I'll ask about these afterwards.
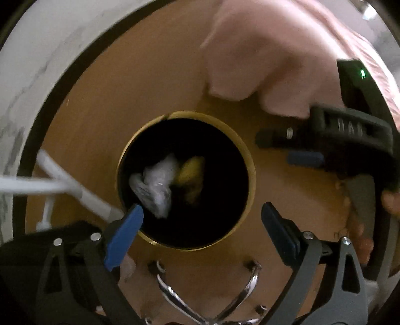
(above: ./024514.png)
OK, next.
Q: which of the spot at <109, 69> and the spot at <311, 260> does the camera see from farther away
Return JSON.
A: {"value": "spot at <109, 69>"}
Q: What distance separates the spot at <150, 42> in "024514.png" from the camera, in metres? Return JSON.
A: {"value_m": 0.317}
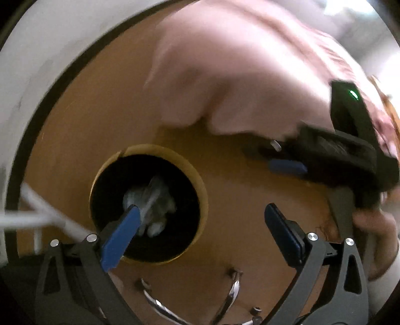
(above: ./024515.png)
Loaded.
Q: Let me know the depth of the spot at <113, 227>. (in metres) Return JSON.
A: {"value_m": 0.078}
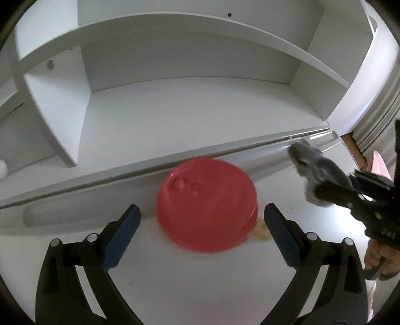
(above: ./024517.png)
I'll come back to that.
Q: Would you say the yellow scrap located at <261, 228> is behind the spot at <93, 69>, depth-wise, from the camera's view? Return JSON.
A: {"value": false}
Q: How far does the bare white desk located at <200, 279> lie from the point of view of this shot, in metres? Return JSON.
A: {"value_m": 0.086}
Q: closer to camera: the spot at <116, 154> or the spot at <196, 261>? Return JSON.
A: {"value": "spot at <196, 261>"}
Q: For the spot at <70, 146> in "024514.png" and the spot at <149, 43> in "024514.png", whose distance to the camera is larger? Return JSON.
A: {"value": "spot at <149, 43> in \"024514.png\""}
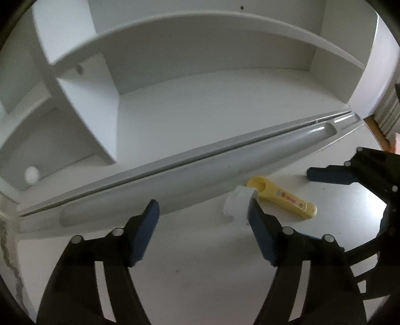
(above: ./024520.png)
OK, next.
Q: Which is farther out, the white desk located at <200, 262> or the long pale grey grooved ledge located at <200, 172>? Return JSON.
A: {"value": "long pale grey grooved ledge"}
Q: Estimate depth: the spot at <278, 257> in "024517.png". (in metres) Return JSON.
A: {"value_m": 0.101}
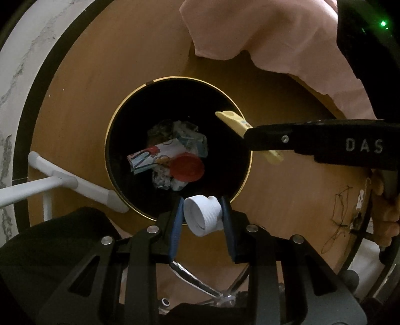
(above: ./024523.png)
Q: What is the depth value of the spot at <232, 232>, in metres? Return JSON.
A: {"value_m": 0.073}
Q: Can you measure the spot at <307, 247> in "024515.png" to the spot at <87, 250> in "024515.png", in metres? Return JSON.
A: {"value_m": 0.114}
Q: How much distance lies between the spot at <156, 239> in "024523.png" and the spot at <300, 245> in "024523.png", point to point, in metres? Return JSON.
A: {"value_m": 0.070}
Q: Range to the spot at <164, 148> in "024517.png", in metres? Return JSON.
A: {"value_m": 0.139}
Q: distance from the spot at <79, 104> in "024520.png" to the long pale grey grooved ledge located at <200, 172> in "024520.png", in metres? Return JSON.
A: {"value_m": 0.129}
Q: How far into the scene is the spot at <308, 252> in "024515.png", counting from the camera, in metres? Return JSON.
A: {"value_m": 0.054}
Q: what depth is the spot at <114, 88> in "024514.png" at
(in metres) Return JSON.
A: {"value_m": 0.282}
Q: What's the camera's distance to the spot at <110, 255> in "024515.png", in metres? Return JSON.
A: {"value_m": 0.061}
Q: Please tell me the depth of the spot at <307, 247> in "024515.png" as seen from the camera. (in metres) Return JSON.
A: {"value_m": 0.060}
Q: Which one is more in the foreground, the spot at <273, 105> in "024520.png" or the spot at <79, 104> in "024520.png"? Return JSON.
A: {"value": "spot at <79, 104> in \"024520.png\""}
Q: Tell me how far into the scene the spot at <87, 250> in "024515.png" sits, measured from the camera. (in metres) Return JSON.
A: {"value_m": 0.051}
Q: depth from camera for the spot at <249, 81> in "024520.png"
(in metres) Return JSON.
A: {"value_m": 0.233}
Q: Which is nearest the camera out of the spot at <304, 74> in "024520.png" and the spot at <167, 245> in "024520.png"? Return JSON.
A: {"value": "spot at <167, 245> in \"024520.png\""}
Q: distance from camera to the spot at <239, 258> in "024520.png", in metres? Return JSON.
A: {"value_m": 0.106}
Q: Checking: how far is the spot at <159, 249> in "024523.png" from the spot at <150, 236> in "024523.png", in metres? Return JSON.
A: {"value_m": 0.008}
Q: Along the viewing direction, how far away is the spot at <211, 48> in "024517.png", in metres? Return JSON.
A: {"value_m": 0.203}
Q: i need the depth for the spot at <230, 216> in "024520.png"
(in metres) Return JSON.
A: {"value_m": 0.125}
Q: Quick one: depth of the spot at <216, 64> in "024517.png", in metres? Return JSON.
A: {"value_m": 0.232}
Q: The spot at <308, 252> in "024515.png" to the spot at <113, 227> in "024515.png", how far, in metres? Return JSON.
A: {"value_m": 0.112}
